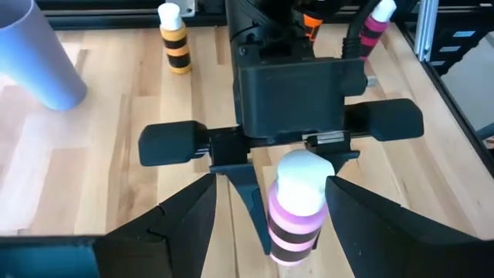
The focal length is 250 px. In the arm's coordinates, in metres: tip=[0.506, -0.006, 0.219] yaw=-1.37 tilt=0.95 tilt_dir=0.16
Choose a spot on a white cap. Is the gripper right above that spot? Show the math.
White cap: pixel (297, 212)
Going straight down, the gripper lands at: (266, 206)
Offset right in the picture: about 0.015 m
Offset up in the picture: about -0.006 m
Picture right, in the arm's axes = (cos(yaw), sin(yaw)) = (cos(-1.37), sin(-1.37)) = (0.199, -0.980)
Picture up, in the arm's axes = (-sin(yaw), cos(yaw)) = (0.980, 0.199)
Move = offset right * picture right + offset up * picture up = 0.015 * (0.199, -0.980) + (-0.006) * (0.980, 0.199) = (-0.003, -0.016) m
New position = tip + move = (0.506, -0.006) + (-0.003, -0.016) = (0.503, -0.022) m
Distance to move = sqrt((-0.003)^2 + (-0.016)^2) = 0.016 m
Lined up (within 0.02 m)? 0.016 < 0.02, so yes
